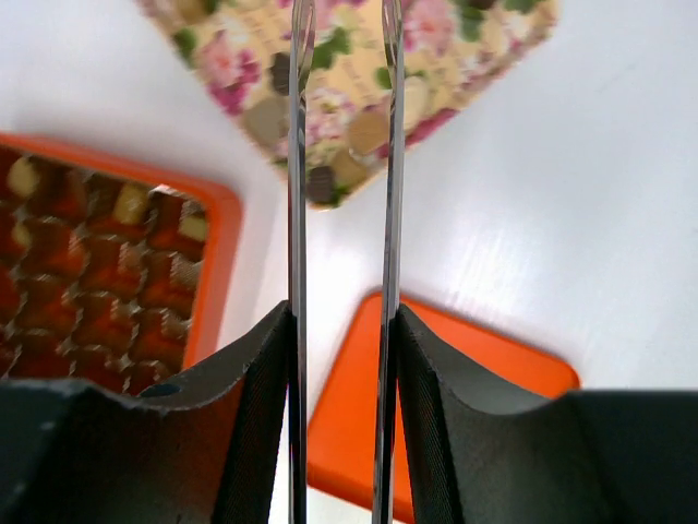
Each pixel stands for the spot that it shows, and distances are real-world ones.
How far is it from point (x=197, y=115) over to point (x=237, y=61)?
0.047 m
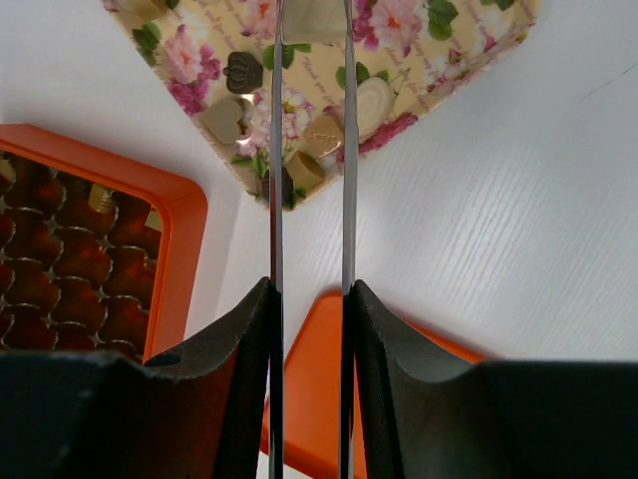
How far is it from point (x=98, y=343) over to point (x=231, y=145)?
0.190 m
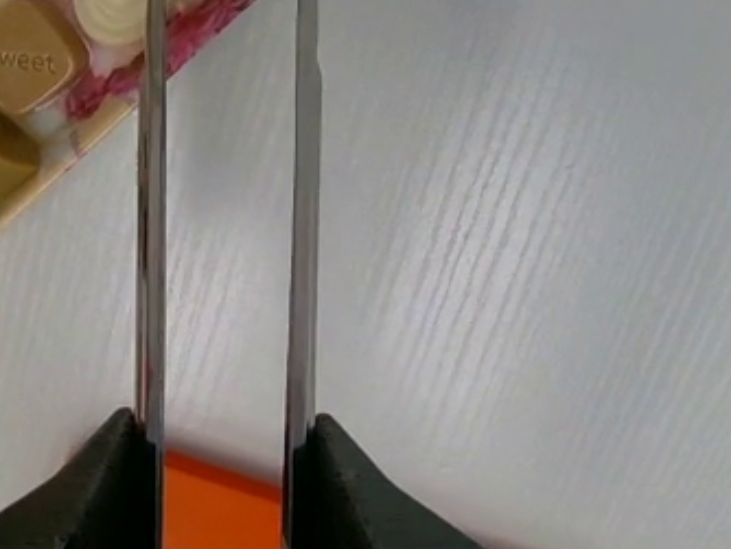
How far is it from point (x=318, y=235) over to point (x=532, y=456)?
0.098 m
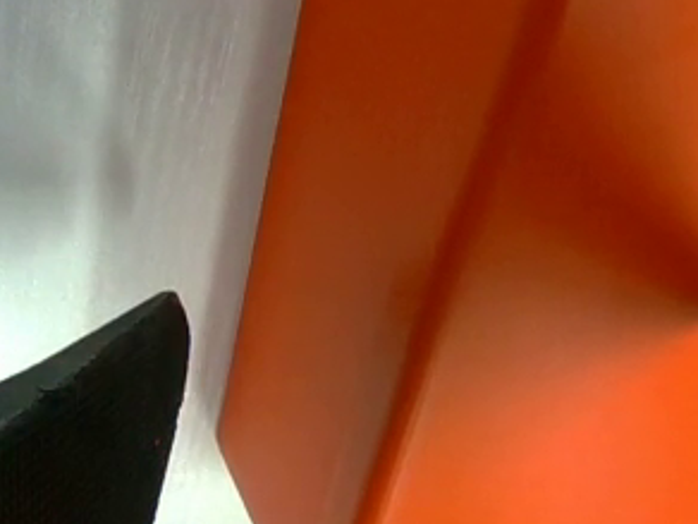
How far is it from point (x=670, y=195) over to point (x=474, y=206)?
0.030 m
